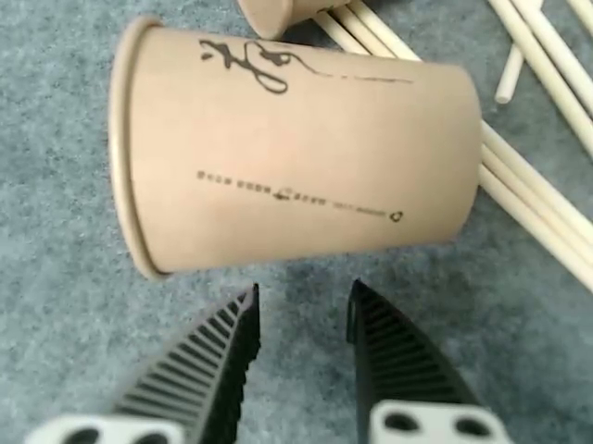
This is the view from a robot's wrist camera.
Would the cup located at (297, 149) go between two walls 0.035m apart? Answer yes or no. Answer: no
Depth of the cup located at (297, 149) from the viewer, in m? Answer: 0.092
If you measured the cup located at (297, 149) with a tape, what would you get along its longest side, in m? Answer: 0.083
